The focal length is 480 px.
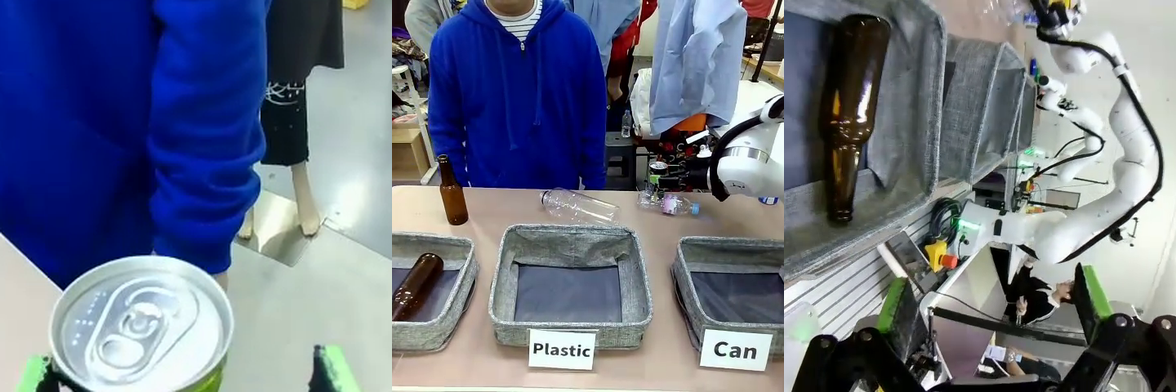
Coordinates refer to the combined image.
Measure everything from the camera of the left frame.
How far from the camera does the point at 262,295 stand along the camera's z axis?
135.2 cm

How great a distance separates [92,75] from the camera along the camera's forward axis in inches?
14.64

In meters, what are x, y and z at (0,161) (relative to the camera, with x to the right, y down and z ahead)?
(-0.178, -0.033, 0.411)

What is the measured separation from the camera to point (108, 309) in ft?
0.439

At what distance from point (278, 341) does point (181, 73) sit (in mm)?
1022

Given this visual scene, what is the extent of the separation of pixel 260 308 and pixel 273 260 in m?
0.195

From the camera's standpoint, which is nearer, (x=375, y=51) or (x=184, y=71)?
(x=184, y=71)

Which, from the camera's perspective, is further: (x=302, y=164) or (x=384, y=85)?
(x=384, y=85)

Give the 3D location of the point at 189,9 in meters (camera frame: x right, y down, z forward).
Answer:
(-0.004, -0.134, 0.326)

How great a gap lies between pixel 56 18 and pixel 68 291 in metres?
0.275

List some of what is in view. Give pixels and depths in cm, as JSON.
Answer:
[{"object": "can", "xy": [143, 347], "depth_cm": 12.4}]

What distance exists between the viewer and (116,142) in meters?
0.409

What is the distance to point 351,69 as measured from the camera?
262.8 cm

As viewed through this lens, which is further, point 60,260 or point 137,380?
point 60,260

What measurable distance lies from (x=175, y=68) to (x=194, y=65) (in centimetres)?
1.6

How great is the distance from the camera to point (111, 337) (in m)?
0.126

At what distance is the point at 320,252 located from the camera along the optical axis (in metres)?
1.484

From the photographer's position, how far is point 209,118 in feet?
1.211
